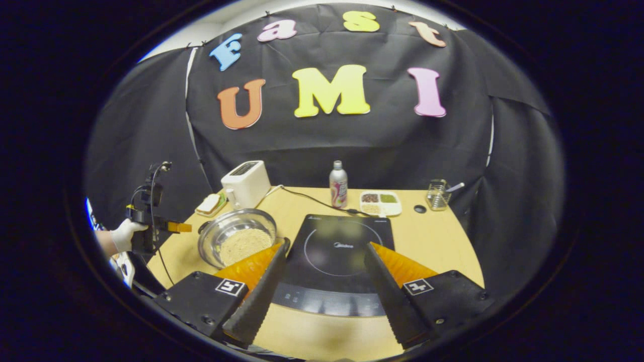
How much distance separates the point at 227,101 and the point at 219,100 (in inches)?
3.12

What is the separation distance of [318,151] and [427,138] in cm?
53.0

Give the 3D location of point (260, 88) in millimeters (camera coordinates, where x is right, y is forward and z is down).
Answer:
(-326, 651, -565)

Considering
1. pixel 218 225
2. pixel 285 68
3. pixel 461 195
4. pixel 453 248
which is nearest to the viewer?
pixel 453 248

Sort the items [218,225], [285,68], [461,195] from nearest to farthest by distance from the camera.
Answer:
[218,225] → [285,68] → [461,195]

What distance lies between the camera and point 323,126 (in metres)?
0.70

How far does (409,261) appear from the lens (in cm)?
9.7

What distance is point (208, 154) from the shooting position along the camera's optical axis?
86.9 cm

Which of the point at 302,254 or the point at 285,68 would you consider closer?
the point at 302,254

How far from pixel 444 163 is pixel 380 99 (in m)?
0.47

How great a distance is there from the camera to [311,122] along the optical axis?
2.295 ft

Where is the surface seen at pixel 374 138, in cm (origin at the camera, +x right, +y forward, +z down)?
(22.8, 67.8, -23.7)

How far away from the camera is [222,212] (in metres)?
0.62

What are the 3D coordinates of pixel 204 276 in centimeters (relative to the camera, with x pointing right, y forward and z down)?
(-7.3, 6.2, 6.4)

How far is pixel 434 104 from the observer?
514 mm

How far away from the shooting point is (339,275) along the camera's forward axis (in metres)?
0.30

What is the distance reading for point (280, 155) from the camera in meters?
0.80

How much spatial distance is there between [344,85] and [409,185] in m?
0.64

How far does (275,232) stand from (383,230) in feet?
0.97

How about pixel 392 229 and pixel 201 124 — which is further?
pixel 201 124

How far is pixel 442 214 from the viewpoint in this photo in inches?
19.25

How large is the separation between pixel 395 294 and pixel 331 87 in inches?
31.03

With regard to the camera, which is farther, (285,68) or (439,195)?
(285,68)
